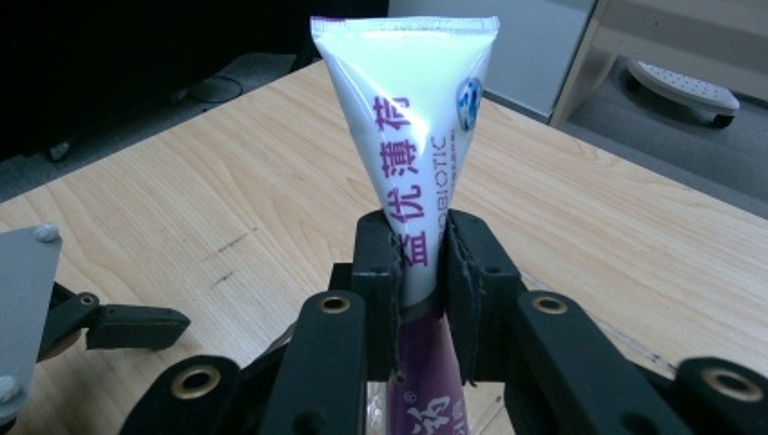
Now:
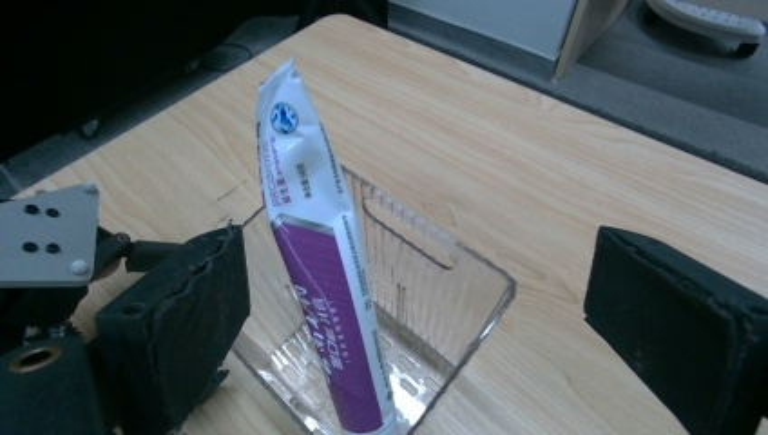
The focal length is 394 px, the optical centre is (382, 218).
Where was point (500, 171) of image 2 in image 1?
[568, 233]
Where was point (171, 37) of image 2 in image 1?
[160, 64]
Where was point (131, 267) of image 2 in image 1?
[93, 342]
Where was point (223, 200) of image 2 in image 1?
[226, 251]
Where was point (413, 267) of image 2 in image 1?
hidden
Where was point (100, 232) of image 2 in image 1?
[56, 296]
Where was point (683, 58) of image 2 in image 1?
[666, 125]
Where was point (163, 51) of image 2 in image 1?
[150, 78]
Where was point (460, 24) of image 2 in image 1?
hidden
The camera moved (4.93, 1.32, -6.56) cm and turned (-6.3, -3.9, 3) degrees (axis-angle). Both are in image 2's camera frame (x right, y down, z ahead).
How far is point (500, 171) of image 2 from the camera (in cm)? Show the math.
Same point in image 1: (568, 233)
Lens distortion: small
With the camera's turn undone = (568, 233) rotated by (6.3, 3.9, -3) degrees = (602, 179)
Parallax in x = 602 - 500 = 102 px
Pixels from centre = 602 - 382 = 220 px
Depth = (focal length * move right - pixels from centre * move ahead) / parallax = (394 * 4.93 - 220 * (-6.56)) / 102 = (1942.42 - (-1443.2)) / 102 = 3385.62 / 102 = 33.2 cm
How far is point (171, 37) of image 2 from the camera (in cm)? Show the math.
Same point in image 1: (160, 64)
Lens distortion: small
With the camera's turn undone = (160, 64) rotated by (6.3, 3.9, -3) degrees = (176, 30)
Parallax in y = 30 - 37 = -7 px, too small to triangulate
Estimated depth ~ 131.4 cm
